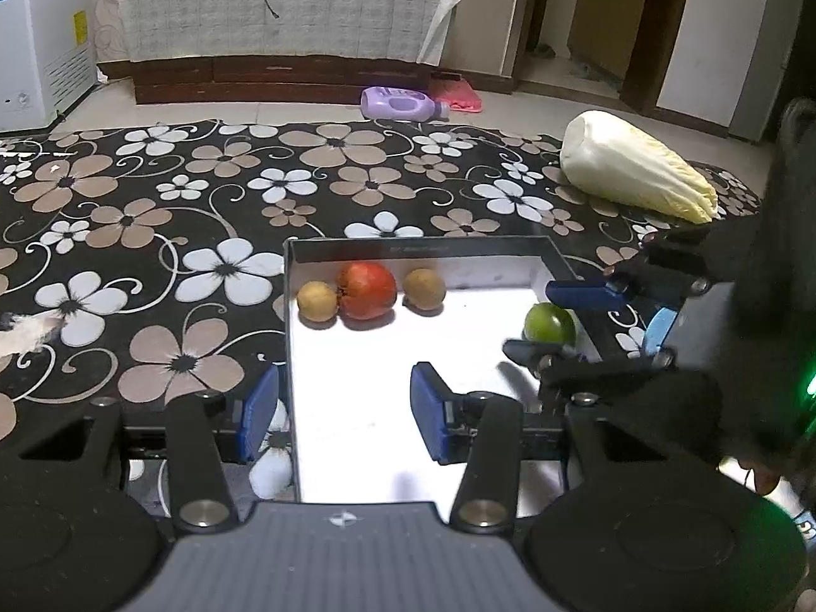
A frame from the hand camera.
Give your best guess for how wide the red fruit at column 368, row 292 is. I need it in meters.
About 0.033 meters.

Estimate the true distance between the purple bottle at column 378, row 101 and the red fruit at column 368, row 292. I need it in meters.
That's roughly 1.451 meters.

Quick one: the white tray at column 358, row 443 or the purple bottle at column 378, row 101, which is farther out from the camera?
The purple bottle is the farther one.

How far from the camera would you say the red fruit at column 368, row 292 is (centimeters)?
Close to 26.1 centimeters.

